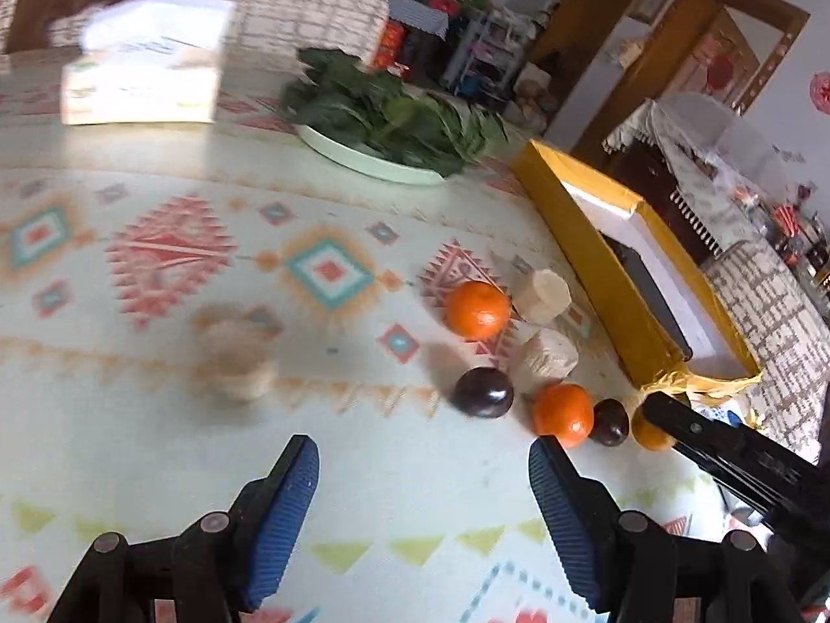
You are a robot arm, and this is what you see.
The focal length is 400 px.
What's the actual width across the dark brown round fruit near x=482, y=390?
28 millimetres
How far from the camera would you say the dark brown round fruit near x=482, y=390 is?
179 millimetres
